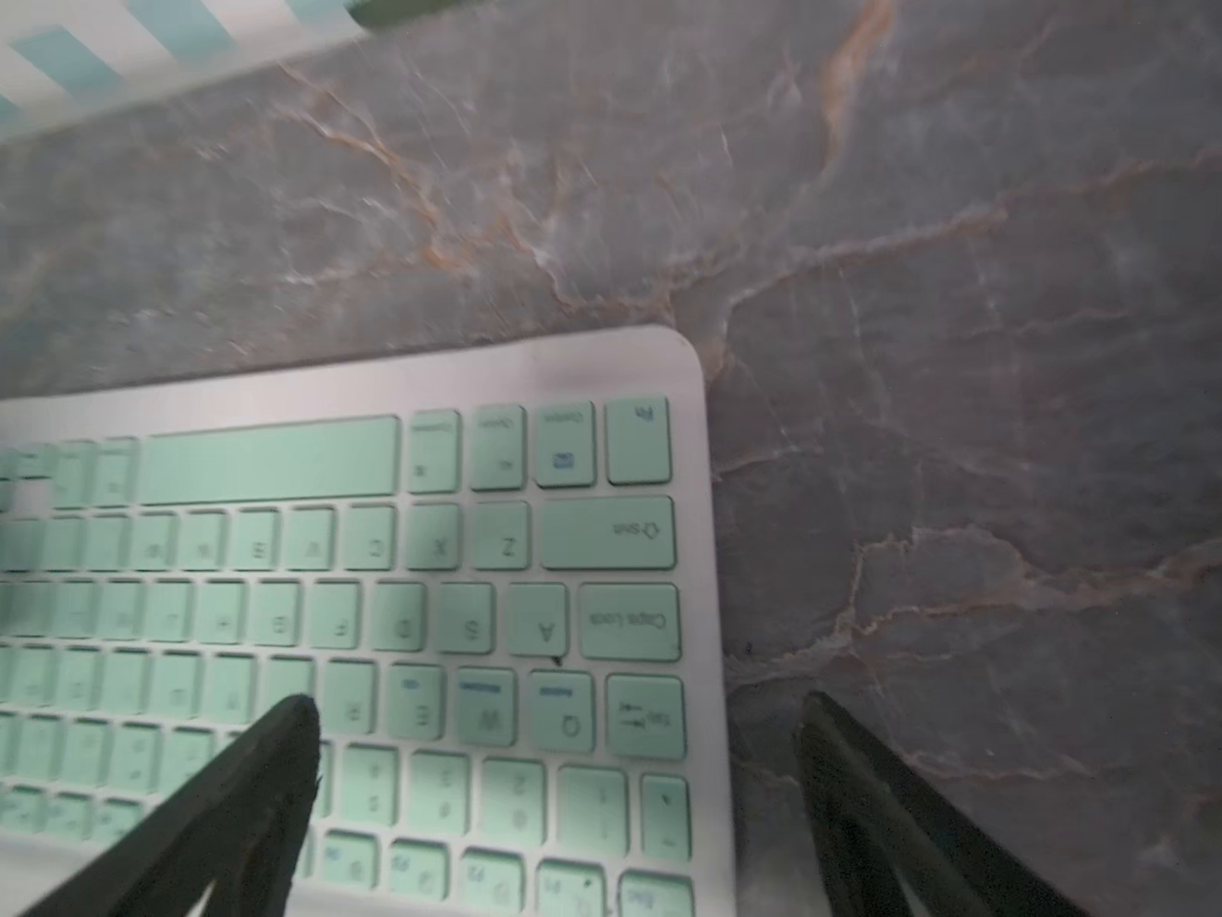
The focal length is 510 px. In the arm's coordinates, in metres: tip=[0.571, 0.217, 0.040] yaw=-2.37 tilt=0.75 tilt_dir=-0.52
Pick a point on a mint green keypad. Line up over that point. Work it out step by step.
Mint green keypad: at (418, 861)
Going straight down, the gripper lands at: (580, 714)
Gap right in the image ≈ -0.037 m
Gap up in the image ≈ -0.031 m
Image right, in the arm's axes = (cos(yaw), sin(yaw)) = (cos(-2.37), sin(-2.37)) = (-0.717, -0.697)
Image up, in the arm's axes = (-sin(yaw), cos(yaw)) = (0.697, -0.717)
Move = gap right × image right + gap up × image up = -0.037 × (-0.717, -0.697) + (-0.031) × (0.697, -0.717) = (0.005, 0.048) m
New position = tip + move = (0.571, 0.217) + (0.005, 0.048) = (0.576, 0.265) m
Distance to move = √(0.005² + 0.048²) = 0.048 m
Lined up to begin with (within 0.02 m)? 0.048 ≥ 0.02, so no
